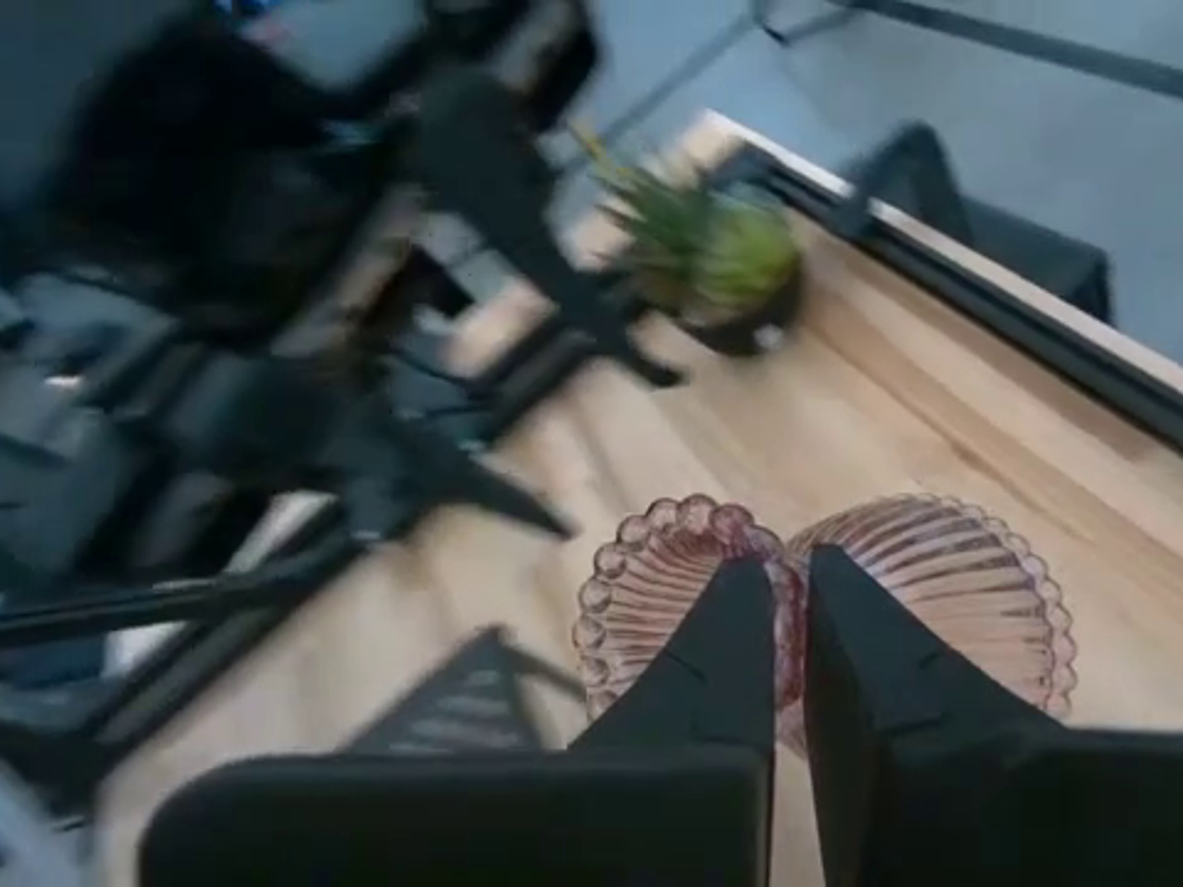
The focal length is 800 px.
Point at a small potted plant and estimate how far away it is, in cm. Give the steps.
Pixel: (713, 267)
Endpoints: (668, 312), (704, 184)
Apparent size = sqrt((704 - 668)**2 + (312 - 184)**2) = 133 px
Physical size ~ 8.7 cm
Distance = focal length * physical size / apparent size = 800 * 8.7 / 133 = 52.3 cm
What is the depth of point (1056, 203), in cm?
164.0
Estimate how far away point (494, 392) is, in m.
0.659
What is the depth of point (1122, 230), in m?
1.526
